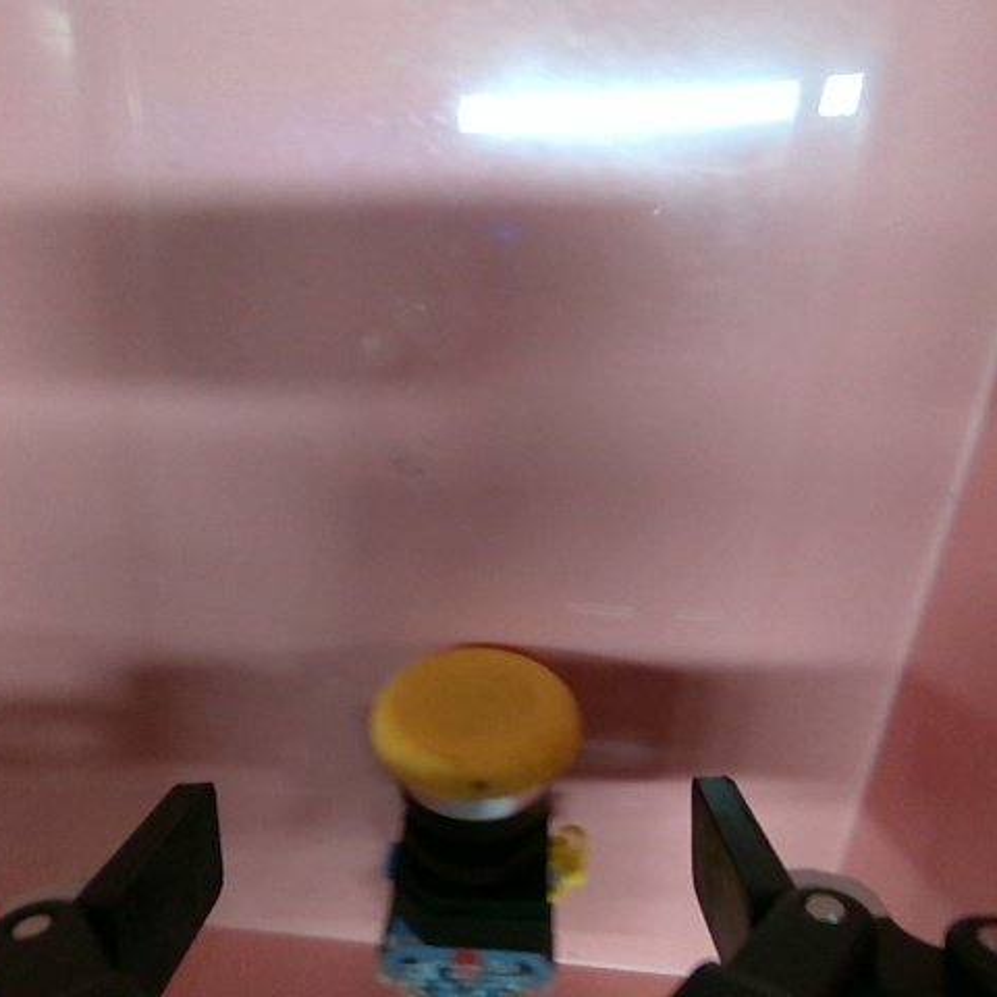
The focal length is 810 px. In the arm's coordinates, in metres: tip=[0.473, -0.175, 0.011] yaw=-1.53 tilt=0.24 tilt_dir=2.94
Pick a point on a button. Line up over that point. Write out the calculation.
Button: pixel (472, 730)
Where the gripper would land: (456, 794)
Offset right in the image ≈ 0.004 m
Offset up in the image ≈ 0.020 m
Image right, in the arm's axes = (cos(yaw), sin(yaw)) = (cos(-1.53), sin(-1.53)) = (0.041, -0.999)
Image up, in the arm's axes = (-sin(yaw), cos(yaw)) = (0.999, 0.041)
Move = offset right × image right + offset up × image up = 0.004 × (0.041, -0.999) + 0.020 × (0.999, 0.041) = (0.020, -0.003) m
Goal = tip + move = (0.473, -0.175) + (0.020, -0.003) = (0.493, -0.178) m
Distance to move = √(0.020² + (-0.003)²) = 0.02022 m
Already lined up (within 0.02 m)? 0.02022 ≥ 0.02, so no
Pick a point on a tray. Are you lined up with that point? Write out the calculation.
Tray: pixel (466, 376)
Where the gripper would land: (456, 794)
Offset right in the image ≈ 0.002 m
Offset up in the image ≈ 0.083 m
Image right, in the arm's axes = (cos(yaw), sin(yaw)) = (cos(-1.53), sin(-1.53)) = (0.041, -0.999)
Image up, in the arm's axes = (-sin(yaw), cos(yaw)) = (0.999, 0.041)
Move = offset right × image right + offset up × image up = 0.002 × (0.041, -0.999) + 0.083 × (0.999, 0.041) = (0.083, 0.001) m
Goal = tip + move = (0.473, -0.175) + (0.083, 0.001) = (0.556, -0.174) m
Distance to move = √(0.083² + 0.001²) = 0.083 m
Lined up (within 0.02 m)? 0.083 ≥ 0.02, so no
